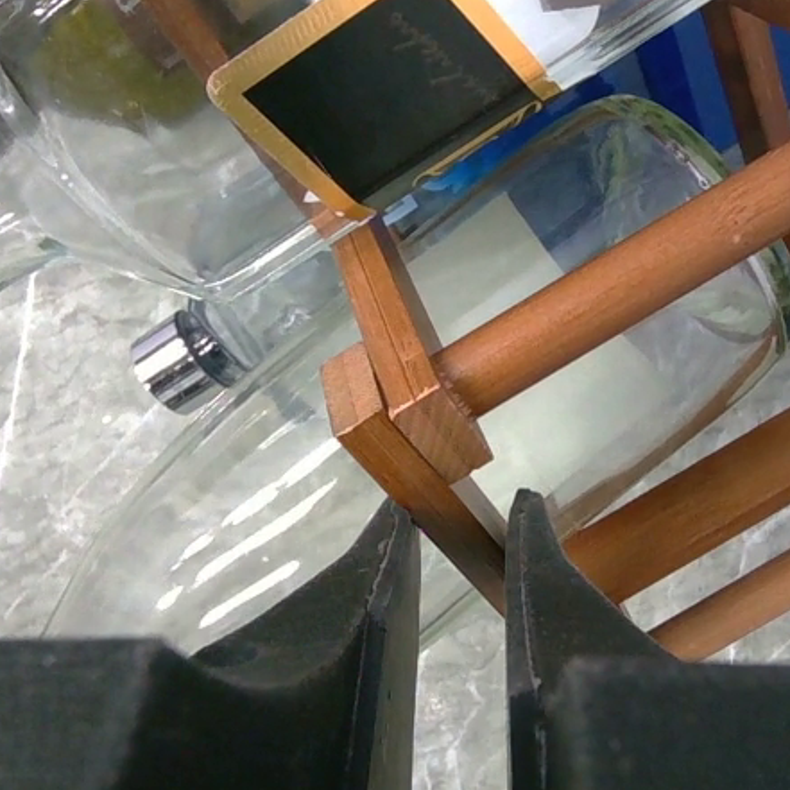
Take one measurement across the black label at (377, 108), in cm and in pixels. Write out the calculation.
Physical span ~ 3.5 cm
Endpoints: (308, 156), (481, 36)
Span in pixels = sqrt((481 - 308)**2 + (156 - 36)**2) = 211 px
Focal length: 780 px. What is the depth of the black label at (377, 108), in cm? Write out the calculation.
Distance = focal length * physical span / span in pixels = 780 * 3.5 / 211 = 12.9 cm
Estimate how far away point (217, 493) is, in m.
0.201
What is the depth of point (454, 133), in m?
0.134
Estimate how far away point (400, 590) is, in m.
0.095
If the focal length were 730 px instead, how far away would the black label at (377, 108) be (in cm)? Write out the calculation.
Distance = focal length * physical span / span in pixels = 730 * 3.5 / 211 = 12.1 cm
